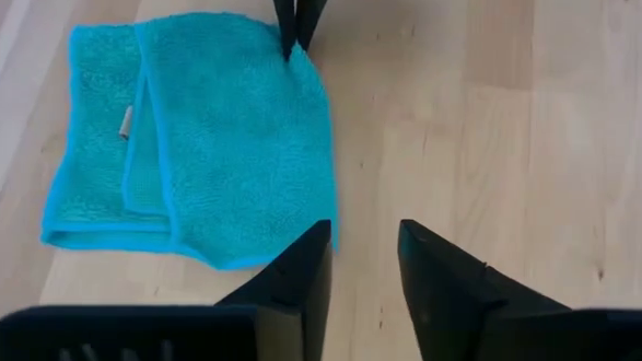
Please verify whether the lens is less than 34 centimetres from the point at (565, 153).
yes
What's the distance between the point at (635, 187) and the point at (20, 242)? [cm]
38.3 centimetres
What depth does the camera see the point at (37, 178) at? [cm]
23.0 centimetres
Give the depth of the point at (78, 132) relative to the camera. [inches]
9.1 inches
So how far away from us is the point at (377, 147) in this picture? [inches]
8.9 inches
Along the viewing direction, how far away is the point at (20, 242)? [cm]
22.1 centimetres
